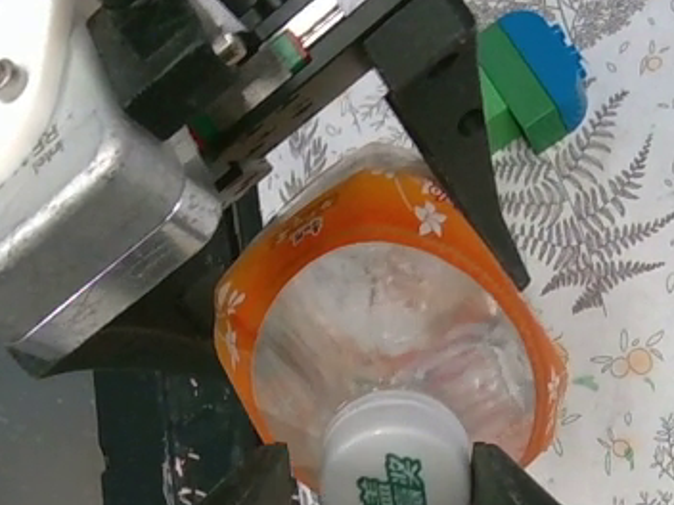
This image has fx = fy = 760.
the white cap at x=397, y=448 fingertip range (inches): 0.5
